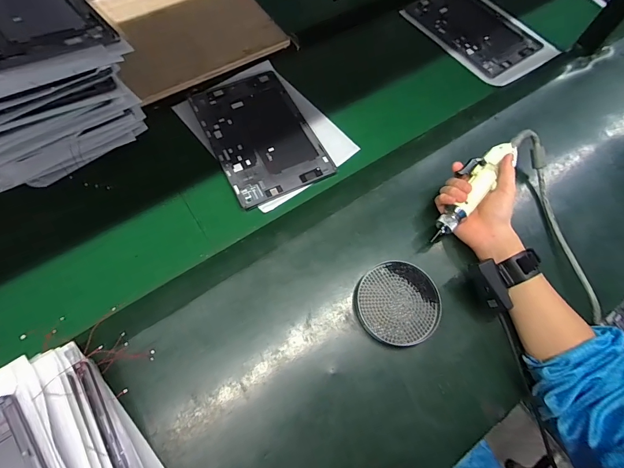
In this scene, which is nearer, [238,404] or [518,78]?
[238,404]

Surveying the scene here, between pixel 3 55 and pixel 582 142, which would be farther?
pixel 582 142

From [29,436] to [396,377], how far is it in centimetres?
39.1

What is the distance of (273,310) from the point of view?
0.466 m

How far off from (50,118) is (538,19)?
111.4cm

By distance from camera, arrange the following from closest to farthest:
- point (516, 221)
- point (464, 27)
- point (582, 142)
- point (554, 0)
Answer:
1. point (516, 221)
2. point (582, 142)
3. point (464, 27)
4. point (554, 0)

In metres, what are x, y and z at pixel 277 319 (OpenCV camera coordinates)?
(-0.047, 0.116, 0.462)

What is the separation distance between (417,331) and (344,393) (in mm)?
127

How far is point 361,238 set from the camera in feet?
1.702

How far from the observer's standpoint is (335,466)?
15.79 inches

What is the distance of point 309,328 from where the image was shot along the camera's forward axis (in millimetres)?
457

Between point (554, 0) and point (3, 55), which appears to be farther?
point (554, 0)

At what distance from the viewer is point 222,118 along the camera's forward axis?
1.948 feet

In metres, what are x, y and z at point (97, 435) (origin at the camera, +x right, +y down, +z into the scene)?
(-0.216, 0.204, 0.345)

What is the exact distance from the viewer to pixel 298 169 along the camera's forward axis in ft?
1.821

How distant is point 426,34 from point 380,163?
1.157 ft

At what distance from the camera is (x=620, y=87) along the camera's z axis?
26.61 inches

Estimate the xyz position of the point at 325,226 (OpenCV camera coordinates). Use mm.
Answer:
(21, -12, 518)

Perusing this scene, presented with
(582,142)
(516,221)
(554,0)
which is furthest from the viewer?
(554,0)

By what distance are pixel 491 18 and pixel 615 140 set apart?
0.355 metres

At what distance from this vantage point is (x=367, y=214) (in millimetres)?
535

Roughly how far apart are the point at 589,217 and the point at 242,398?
0.599m

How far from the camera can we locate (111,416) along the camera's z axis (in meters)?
0.367
